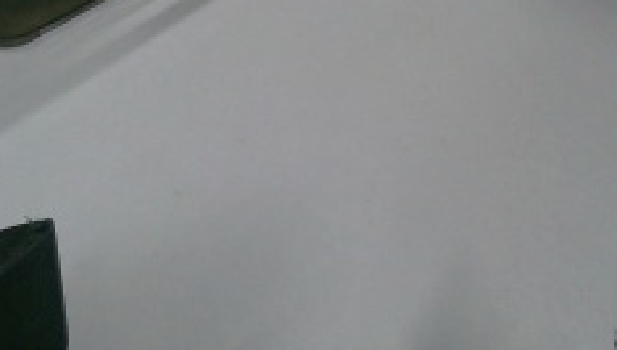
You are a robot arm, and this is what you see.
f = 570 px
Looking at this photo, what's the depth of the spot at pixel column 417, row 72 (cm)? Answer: 22.8 cm.
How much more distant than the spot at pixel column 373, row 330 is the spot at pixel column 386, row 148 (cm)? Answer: 4.8 cm.
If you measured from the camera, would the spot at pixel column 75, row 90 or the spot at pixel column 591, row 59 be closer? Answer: The spot at pixel column 75, row 90.
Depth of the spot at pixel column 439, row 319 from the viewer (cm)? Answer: 15.3 cm.
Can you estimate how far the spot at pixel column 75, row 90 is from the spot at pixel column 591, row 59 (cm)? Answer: 21.3 cm.
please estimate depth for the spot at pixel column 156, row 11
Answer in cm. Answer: 23.0 cm.
